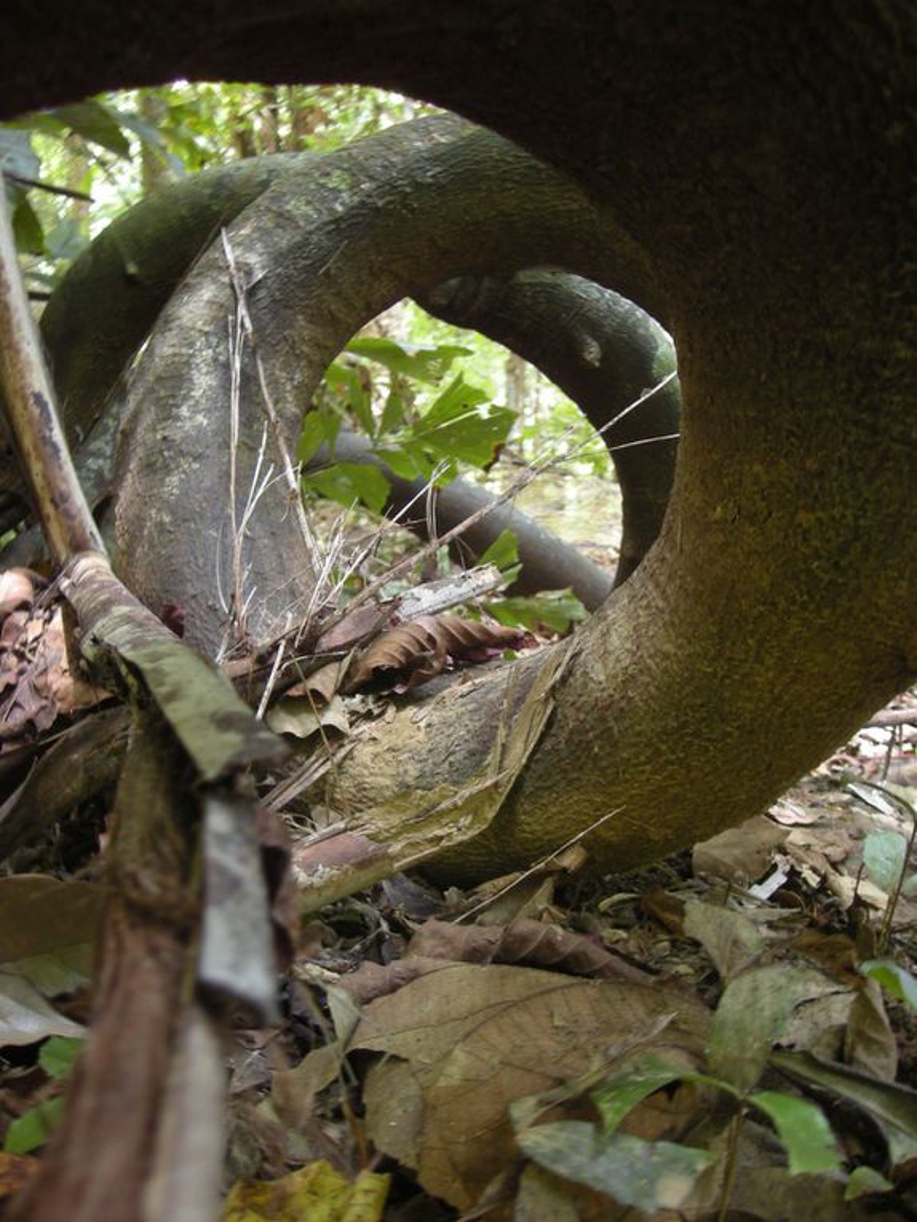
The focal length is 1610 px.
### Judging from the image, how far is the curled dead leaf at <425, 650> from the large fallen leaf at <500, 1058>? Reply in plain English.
The curled dead leaf at <425, 650> and the large fallen leaf at <500, 1058> sit about 14.0 in from each other.

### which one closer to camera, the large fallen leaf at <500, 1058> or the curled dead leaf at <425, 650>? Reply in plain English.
In this photo, of the large fallen leaf at <500, 1058> and the curled dead leaf at <425, 650>, the one closer to the camera is the large fallen leaf.

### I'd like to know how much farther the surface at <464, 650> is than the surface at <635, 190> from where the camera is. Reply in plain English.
The depth gap between the surface at <635, 190> and the farther surface at <464, 650> is 14.1 in.

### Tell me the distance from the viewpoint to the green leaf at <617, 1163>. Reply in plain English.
The distance from the camera to the green leaf at <617, 1163> is 27.8 in.

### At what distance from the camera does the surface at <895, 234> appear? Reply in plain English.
The picture puts the surface at <895, 234> at a depth of 28.9 in.

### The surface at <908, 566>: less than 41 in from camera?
yes

